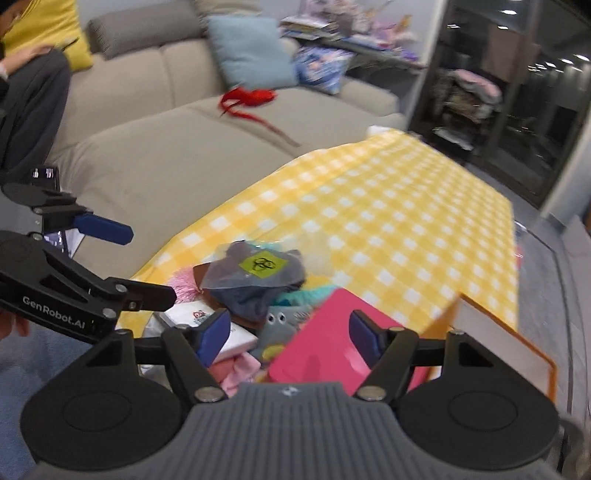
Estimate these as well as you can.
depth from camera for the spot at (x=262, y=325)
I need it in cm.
Depth: 29.4 centimeters.
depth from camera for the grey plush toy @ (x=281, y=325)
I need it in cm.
Depth: 30.3 centimeters.
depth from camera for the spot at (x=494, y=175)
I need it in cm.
Depth: 214.7 centimeters.
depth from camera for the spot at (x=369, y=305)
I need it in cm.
Depth: 25.1 centimeters.
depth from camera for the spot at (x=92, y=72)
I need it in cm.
Depth: 61.0 centimeters.
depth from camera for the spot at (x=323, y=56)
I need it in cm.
Depth: 123.0 centimeters.
